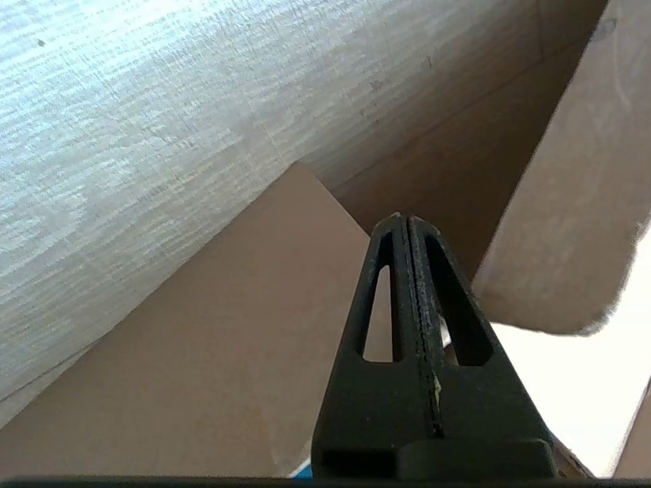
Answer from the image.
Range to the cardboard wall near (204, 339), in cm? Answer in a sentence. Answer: It's 21.6 cm away.
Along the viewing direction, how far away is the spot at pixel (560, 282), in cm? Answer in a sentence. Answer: The spot at pixel (560, 282) sits about 12.6 cm away.
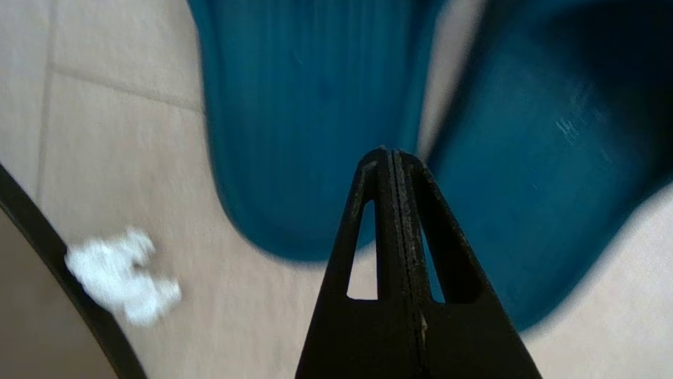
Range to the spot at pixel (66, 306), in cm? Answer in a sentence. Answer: It's 28.5 cm away.
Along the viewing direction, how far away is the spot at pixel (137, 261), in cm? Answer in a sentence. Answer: The spot at pixel (137, 261) sits about 29.7 cm away.
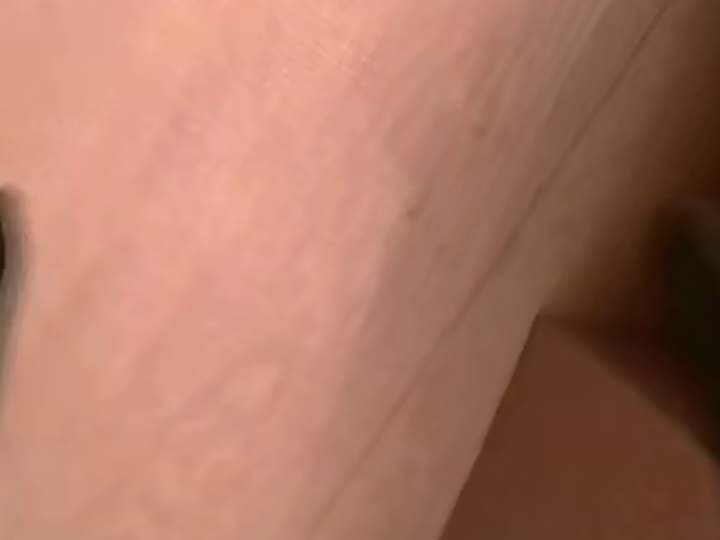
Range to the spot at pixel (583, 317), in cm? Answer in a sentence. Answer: It's 37.7 cm away.
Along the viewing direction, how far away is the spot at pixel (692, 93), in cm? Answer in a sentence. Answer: The spot at pixel (692, 93) sits about 36.1 cm away.
